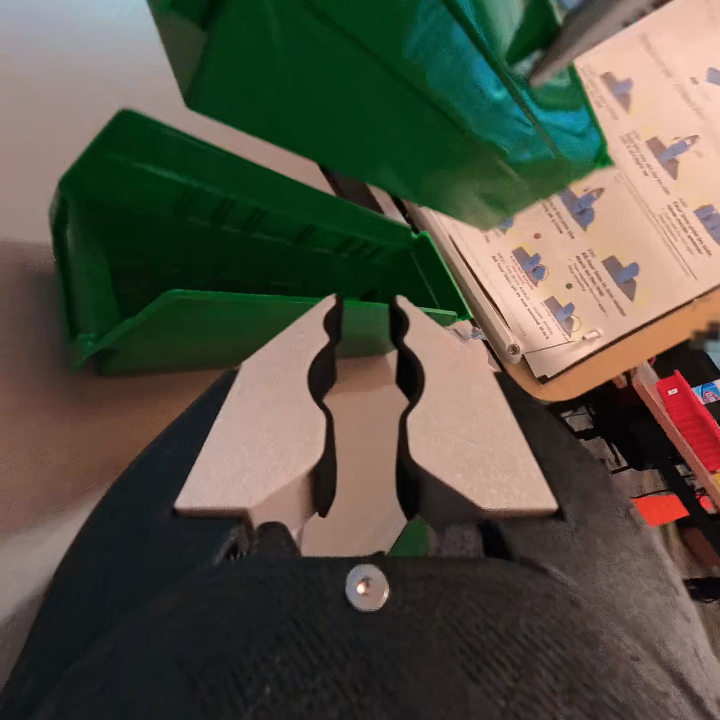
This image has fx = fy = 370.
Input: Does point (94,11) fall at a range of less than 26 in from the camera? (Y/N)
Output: Y.
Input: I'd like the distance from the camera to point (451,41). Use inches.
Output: 4.8 in.
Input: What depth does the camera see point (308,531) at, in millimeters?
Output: 251 mm.
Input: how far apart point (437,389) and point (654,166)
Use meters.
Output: 0.454 m.
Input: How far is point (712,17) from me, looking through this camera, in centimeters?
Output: 36.0 cm.
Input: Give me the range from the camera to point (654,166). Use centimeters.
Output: 36.6 cm.
